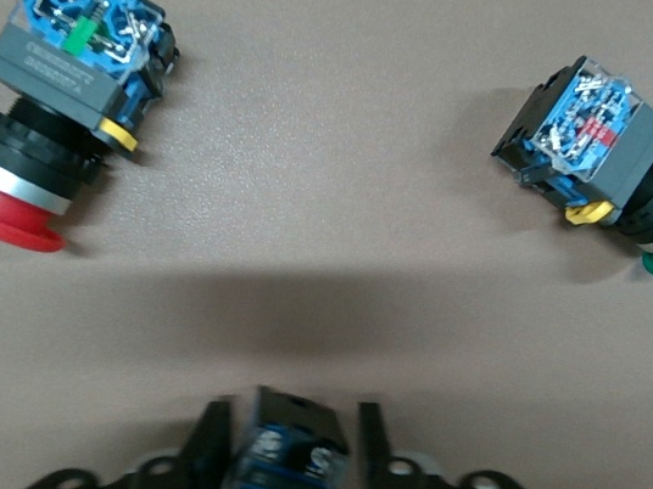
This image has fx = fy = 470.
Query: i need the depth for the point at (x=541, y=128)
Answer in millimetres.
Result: Around 144 millimetres.
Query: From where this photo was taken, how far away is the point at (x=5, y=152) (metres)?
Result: 0.123 metres.
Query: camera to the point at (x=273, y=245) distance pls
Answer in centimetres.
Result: Around 15.9 centimetres.
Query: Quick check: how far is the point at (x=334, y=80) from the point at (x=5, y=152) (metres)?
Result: 0.099 metres or so.
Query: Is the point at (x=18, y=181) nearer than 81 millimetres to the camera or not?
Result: No
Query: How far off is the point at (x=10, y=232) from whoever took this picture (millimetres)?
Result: 125 millimetres.
